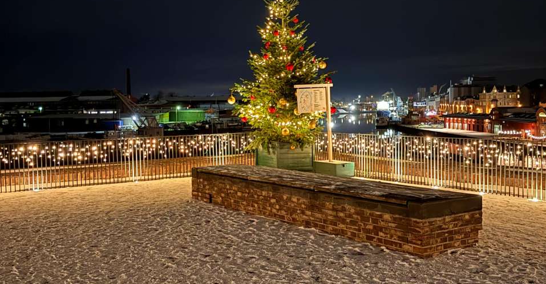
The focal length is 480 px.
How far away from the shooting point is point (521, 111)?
67003 mm

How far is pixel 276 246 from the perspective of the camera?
286 inches

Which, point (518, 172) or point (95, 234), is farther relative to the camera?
point (518, 172)

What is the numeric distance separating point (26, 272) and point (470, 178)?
1105cm

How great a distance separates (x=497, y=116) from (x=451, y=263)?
68.0 meters

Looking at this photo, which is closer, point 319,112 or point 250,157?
point 319,112

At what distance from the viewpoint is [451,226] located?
271 inches

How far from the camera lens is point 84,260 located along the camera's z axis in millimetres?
6811

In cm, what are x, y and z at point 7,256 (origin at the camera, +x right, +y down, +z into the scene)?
(-387, 167, 704)

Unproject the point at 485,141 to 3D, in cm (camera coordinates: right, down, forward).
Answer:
(560, -1, 1252)

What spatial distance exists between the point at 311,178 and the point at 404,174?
20.1ft

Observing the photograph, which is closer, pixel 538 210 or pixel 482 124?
pixel 538 210

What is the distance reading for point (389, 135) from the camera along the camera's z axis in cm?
1491

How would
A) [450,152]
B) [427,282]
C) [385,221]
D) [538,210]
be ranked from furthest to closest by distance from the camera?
[450,152] > [538,210] > [385,221] > [427,282]

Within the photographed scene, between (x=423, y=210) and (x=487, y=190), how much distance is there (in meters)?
6.85

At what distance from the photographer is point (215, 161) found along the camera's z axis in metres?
16.7

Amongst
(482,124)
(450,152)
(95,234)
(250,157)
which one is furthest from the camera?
(482,124)

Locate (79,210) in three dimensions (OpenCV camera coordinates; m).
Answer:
(-4.19, 1.48, 10.39)

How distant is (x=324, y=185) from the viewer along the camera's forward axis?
8.11 m

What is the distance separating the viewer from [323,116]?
1609cm

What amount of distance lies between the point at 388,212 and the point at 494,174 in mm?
7607

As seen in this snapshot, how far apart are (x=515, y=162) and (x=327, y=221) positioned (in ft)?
21.9

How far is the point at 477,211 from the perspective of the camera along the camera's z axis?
279 inches
